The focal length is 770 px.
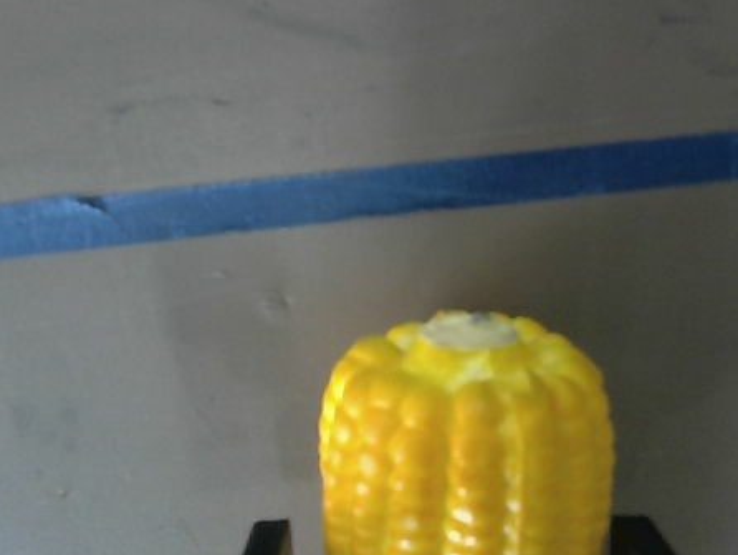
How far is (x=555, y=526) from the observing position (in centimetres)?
12.0

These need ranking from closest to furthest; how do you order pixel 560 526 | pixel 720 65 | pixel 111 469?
pixel 560 526 < pixel 720 65 < pixel 111 469

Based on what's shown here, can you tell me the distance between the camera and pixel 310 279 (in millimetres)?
155

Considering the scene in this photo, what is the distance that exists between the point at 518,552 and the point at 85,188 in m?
0.10

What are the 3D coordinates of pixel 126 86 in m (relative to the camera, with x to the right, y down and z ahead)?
(-0.045, -0.035, 0.142)

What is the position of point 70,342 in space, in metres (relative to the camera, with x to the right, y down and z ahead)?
(-0.061, 0.013, 0.158)

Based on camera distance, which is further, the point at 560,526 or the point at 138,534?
the point at 138,534

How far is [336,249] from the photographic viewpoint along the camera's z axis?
0.503 feet

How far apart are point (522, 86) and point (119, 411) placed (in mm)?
106

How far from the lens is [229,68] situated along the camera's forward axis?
142 millimetres

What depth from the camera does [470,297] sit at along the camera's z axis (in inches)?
6.19

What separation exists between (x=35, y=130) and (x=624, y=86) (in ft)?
0.36

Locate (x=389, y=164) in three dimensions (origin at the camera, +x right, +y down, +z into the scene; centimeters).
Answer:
(0.4, -2.2, 14.8)

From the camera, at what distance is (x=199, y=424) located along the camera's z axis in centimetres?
16.5

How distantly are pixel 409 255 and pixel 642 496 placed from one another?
0.08m

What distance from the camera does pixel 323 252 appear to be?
0.15 m

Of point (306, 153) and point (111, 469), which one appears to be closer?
point (306, 153)

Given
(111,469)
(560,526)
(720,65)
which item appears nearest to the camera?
(560,526)

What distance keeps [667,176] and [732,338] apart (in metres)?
0.04

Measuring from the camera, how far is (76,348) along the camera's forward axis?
0.521ft

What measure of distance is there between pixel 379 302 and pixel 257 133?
0.04 m

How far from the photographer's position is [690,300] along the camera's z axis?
159mm

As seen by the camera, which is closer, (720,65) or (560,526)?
(560,526)
